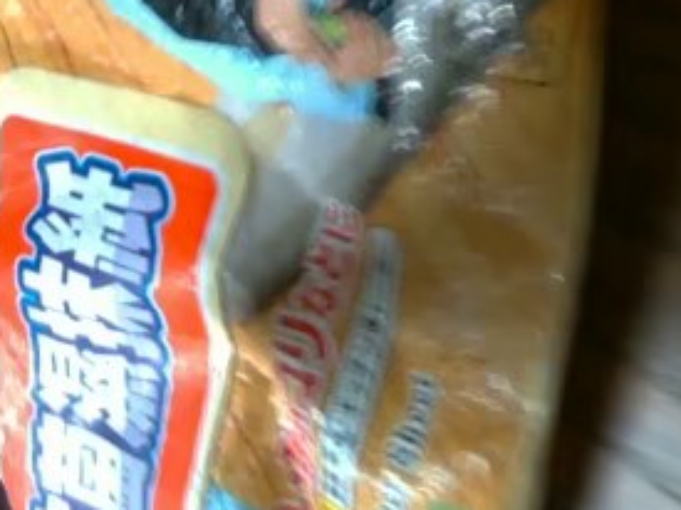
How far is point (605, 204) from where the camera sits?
113 mm

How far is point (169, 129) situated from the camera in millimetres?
112

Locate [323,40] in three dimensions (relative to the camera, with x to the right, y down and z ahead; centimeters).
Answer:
(-0.2, -2.4, 9.0)

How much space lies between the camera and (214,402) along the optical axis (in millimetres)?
121

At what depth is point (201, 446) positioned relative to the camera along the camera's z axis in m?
0.123

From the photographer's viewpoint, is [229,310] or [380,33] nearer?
[380,33]

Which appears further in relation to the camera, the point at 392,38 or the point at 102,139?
the point at 102,139

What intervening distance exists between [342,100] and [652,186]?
47mm

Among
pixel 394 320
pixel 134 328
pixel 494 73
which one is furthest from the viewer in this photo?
pixel 134 328

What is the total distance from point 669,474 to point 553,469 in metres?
0.019

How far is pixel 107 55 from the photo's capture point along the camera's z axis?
114mm

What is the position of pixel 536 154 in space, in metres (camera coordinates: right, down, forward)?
(0.021, -0.011, 0.082)

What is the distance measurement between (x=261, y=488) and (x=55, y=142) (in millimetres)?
60

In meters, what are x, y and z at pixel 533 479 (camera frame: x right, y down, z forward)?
(0.025, 0.029, 0.103)

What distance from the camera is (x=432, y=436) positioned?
0.104m

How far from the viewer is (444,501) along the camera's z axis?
0.350ft

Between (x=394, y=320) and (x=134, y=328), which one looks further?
(x=134, y=328)

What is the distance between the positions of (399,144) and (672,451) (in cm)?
6.3

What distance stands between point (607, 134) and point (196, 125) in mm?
57

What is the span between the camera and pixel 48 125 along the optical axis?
0.402ft

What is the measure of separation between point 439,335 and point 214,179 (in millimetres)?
37

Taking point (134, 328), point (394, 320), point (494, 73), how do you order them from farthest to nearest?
point (134, 328) → point (394, 320) → point (494, 73)

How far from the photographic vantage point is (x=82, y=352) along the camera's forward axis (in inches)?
5.11
